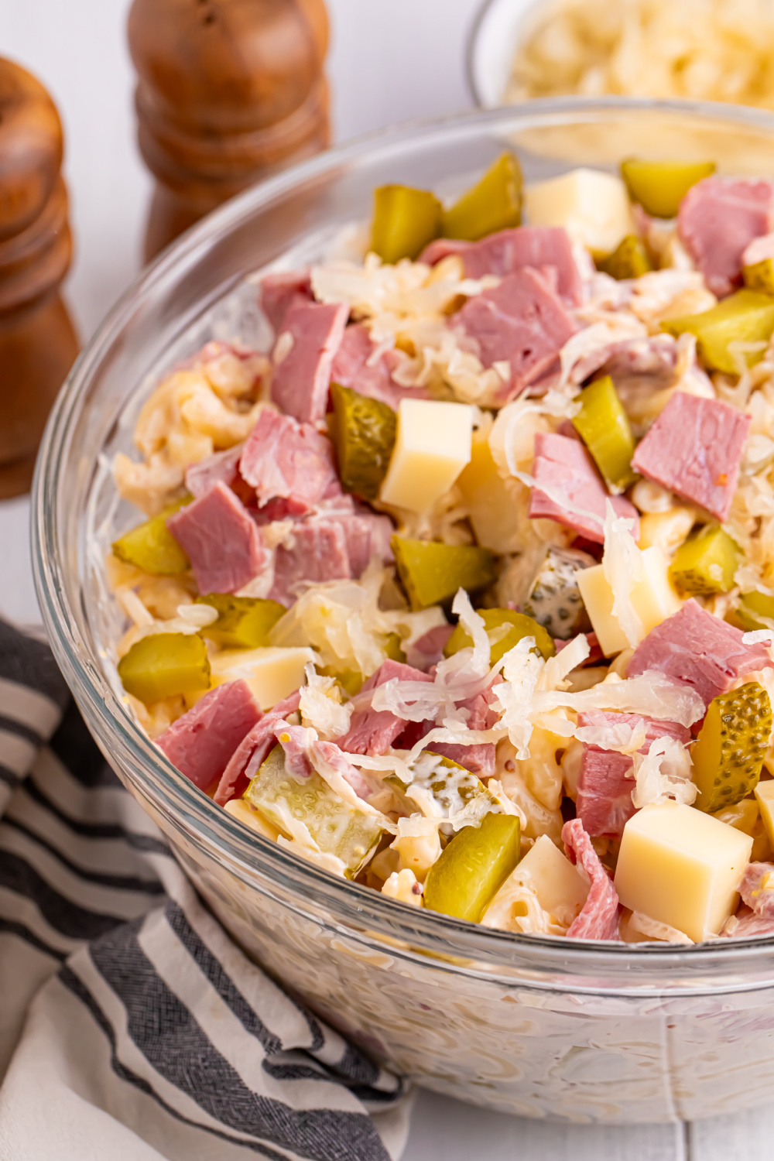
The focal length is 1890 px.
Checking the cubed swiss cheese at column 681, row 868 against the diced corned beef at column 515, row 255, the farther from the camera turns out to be the diced corned beef.
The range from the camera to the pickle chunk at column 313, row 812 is 27.1 cm.
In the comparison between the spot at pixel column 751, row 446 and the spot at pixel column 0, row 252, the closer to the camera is the spot at pixel column 751, row 446.
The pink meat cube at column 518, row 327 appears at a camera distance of 31.3 cm.
